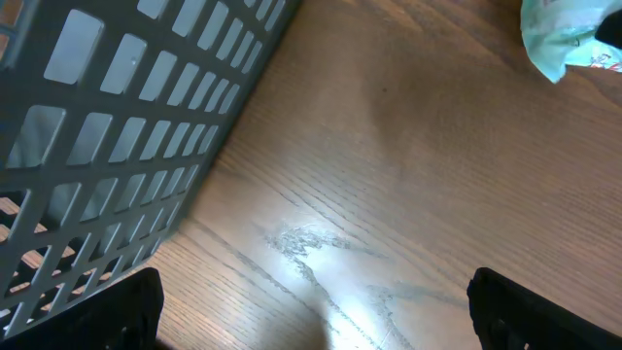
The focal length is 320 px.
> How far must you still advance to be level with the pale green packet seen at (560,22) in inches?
6.5 inches.
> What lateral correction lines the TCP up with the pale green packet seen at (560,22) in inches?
6.6 inches to the right.
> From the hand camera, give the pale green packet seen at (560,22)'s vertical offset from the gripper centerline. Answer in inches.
2.9 inches up.
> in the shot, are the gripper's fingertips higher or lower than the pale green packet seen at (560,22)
Lower.
